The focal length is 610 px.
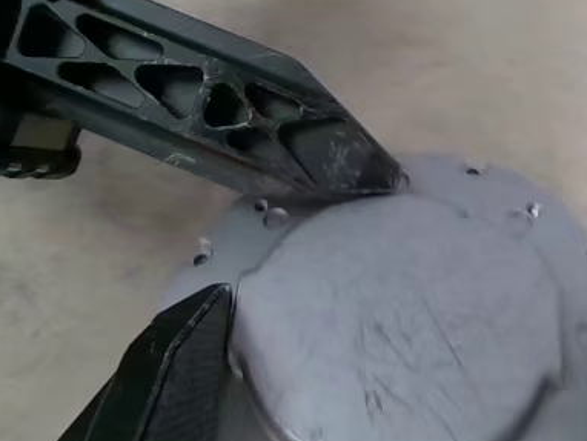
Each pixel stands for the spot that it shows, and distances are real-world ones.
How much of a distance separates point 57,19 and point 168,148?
30 millimetres

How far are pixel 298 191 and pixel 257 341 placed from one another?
3.3 cm

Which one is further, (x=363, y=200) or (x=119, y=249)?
(x=119, y=249)

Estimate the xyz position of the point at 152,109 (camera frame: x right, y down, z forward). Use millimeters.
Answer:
(-25, -20, 113)

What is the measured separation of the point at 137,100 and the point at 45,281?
6.8 cm

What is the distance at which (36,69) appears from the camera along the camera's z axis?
11.2cm

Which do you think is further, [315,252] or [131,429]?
[315,252]

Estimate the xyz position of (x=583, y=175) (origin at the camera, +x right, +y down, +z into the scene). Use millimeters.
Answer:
(82, -13, 164)

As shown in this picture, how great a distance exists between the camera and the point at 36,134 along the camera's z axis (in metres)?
0.12

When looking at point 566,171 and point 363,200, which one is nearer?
point 363,200

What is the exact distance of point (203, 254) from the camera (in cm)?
11.3

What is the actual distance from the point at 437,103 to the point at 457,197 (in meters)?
0.08

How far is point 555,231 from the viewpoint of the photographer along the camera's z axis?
0.11 m

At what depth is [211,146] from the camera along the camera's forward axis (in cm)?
11.3

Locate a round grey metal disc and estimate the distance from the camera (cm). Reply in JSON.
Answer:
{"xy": [404, 341], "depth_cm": 9.5}

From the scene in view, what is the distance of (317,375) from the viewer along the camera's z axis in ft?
0.31

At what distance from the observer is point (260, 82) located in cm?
11.0

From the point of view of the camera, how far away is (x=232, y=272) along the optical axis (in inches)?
4.35
